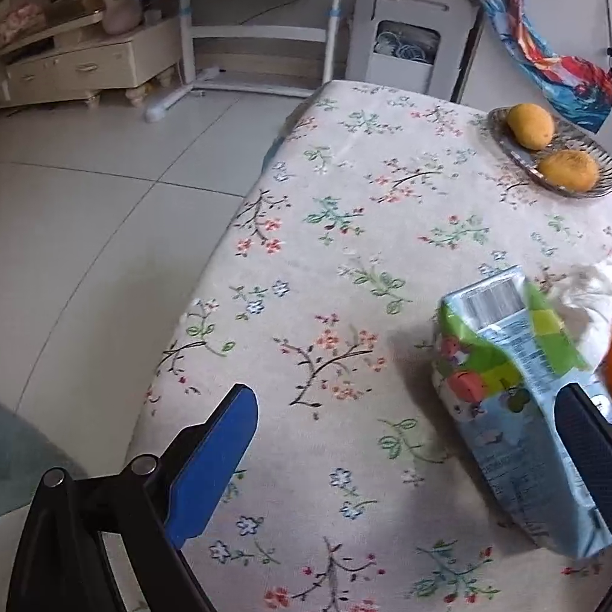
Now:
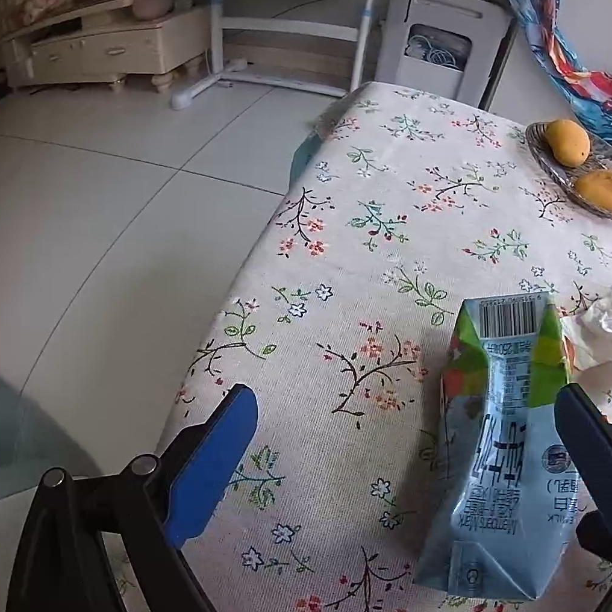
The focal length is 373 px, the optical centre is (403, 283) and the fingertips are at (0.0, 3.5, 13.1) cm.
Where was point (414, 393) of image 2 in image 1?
[371, 382]
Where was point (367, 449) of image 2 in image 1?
[325, 440]
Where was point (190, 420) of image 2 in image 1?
[157, 418]
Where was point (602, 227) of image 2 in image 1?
[568, 208]
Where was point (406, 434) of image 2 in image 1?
[364, 423]
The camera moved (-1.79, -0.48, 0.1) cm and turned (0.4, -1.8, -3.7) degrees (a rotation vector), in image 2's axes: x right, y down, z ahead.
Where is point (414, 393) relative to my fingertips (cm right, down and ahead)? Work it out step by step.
Same point in image 1: (371, 382)
Lens distortion: small
With the camera's turn undone = (371, 382) rotated by (-0.4, 1.8, 3.7) degrees = (376, 383)
Shift in x = 376 - 414 = -38 px
Pixels from centre = 376 - 403 = -27 px
Depth = (focal length * move right - pixels from centre * move ahead) / shift = (373 * (-1.79) - (-27) * 0.1) / (-38) = (-667.67 - (-2.7)) / (-38) = -664.97 / (-38) = 17.5 cm
Right of the camera = (x - centre x) * depth / focal length = (414 - 403) * 17.5 / 373 = 0.5 cm
Down from the camera = (y - centre y) * depth / focal length = (393 - 283) * 17.5 / 373 = 5.2 cm
From the fingertips = (right, down, depth) - fingertips = (0.5, 5.2, 17.5) - (0.0, 3.5, 13.1) = (0.5, 1.7, 4.4) cm
Would closing now pinch that exact spot? no
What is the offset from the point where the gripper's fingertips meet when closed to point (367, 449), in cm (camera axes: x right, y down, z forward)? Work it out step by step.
Same point in image 1: (325, 440)
Lens distortion: too large to triangulate
Depth ≈ 14.9 cm
Right of the camera ≈ -1.6 cm
Down from the camera ≈ 7.2 cm
From the fingertips = (right, down, depth) - fingertips = (-1.6, 7.2, 14.9) - (0.0, 3.5, 13.1) = (-1.6, 3.7, 1.8) cm
Would closing now pinch that exact spot? no
